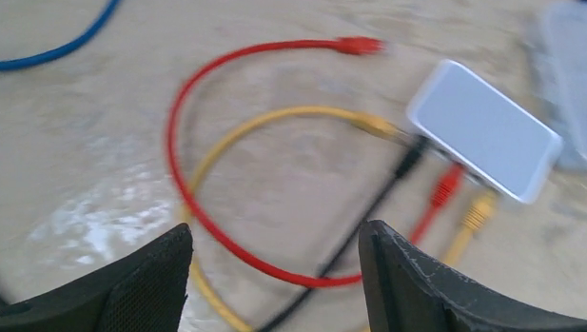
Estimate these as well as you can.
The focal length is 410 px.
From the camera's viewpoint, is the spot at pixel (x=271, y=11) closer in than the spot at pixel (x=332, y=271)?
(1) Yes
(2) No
(2) No
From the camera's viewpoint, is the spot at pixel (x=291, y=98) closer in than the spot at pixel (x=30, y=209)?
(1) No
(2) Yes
(1) No
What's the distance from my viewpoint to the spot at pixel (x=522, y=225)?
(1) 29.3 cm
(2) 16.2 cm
(1) 29.3 cm
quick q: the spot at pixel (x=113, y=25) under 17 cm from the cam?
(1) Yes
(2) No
(2) No
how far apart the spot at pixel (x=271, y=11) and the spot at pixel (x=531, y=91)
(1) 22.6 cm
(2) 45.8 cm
(1) 22.6 cm
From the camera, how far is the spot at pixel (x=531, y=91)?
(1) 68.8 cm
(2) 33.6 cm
(2) 33.6 cm
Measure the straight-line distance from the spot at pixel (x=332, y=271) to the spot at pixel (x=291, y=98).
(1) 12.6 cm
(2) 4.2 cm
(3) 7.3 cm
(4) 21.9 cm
(1) 12.6 cm
